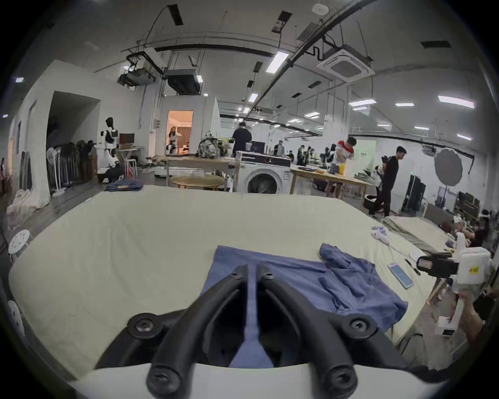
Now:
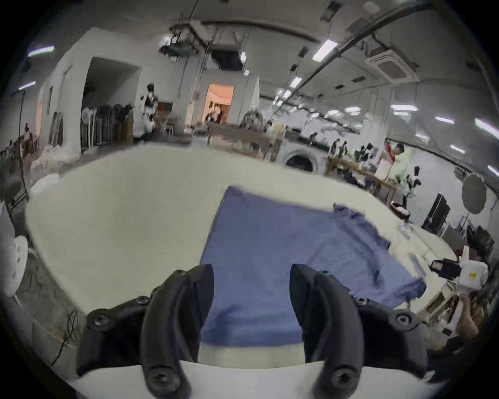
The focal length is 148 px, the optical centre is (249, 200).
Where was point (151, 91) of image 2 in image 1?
[110, 126]
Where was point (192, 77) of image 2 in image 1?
[152, 105]
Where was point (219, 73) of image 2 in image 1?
[178, 98]
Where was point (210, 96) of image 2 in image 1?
[171, 122]
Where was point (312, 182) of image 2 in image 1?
[273, 207]
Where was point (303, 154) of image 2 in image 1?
[265, 173]
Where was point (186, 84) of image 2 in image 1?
[147, 113]
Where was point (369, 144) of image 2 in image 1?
[333, 145]
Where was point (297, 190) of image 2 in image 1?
[253, 226]
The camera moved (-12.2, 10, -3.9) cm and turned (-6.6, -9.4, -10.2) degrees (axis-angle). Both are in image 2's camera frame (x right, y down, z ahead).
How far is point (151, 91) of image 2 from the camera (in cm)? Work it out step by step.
Same point in image 1: (110, 126)
Lens distortion: too large to triangulate
Estimated depth ≈ 233.8 cm
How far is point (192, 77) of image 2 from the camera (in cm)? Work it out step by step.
Same point in image 1: (152, 105)
Lens distortion: too large to triangulate
Estimated depth ≈ 423.8 cm
